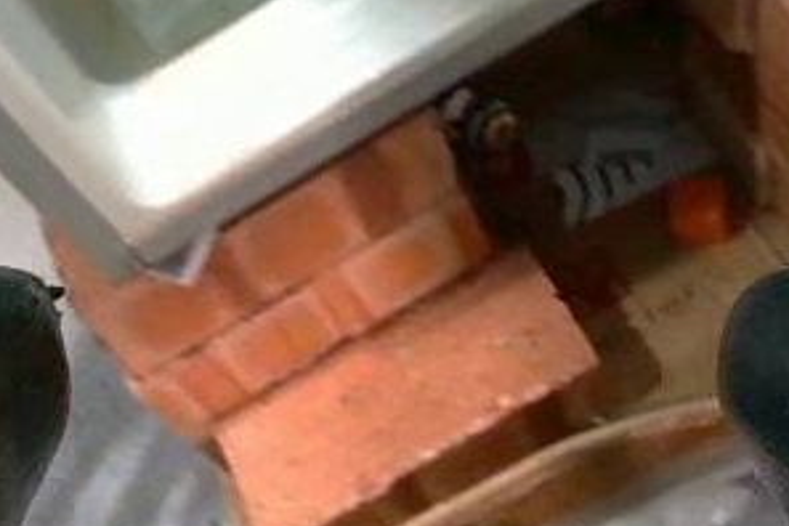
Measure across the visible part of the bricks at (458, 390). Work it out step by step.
Real size ≈ 19.9 cm
Edges: (243, 518), (577, 321)
Apparent size = √((577 - 243)² + (518 - 321)²) = 388 px
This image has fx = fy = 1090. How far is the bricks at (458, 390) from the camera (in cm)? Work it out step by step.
Depth = focal length · real size / apparent size = 1090 · 19.9 / 388 = 55.9 cm
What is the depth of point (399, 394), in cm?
56.6
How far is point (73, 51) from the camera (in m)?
0.48
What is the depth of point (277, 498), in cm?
56.3
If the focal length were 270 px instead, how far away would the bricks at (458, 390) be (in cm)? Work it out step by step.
Depth = focal length · real size / apparent size = 270 · 19.9 / 388 = 13.8 cm
